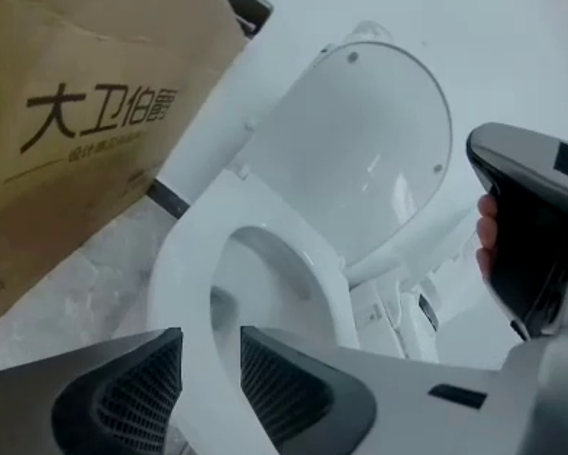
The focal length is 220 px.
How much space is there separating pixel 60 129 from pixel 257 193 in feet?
1.04

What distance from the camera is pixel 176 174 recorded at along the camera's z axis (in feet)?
2.35

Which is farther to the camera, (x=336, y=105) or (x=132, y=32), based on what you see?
(x=336, y=105)

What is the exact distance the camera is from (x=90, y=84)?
149 mm

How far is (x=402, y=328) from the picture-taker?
2.183 ft

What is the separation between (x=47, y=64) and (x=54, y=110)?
57 mm

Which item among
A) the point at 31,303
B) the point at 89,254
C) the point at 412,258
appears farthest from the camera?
the point at 412,258

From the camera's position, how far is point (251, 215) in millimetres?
337

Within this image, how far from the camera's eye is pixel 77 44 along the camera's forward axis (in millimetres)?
100

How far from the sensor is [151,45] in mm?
198

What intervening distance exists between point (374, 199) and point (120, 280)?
2.176 ft

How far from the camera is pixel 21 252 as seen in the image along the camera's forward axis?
17.9 centimetres

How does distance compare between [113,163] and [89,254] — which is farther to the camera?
[89,254]

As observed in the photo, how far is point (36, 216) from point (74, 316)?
0.29 meters

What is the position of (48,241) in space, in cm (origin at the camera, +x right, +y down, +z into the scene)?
(-41.6, 3.1, 24.7)

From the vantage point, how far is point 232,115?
0.64m

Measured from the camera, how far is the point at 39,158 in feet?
0.45

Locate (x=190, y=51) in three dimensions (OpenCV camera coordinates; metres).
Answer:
(-0.145, -0.320, 0.300)

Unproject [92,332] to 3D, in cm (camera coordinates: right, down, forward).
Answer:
(-41.7, 25.5, 34.5)

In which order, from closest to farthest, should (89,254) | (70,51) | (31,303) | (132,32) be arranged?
1. (70,51)
2. (132,32)
3. (31,303)
4. (89,254)

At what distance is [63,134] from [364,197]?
0.53 metres

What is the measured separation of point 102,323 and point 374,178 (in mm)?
697
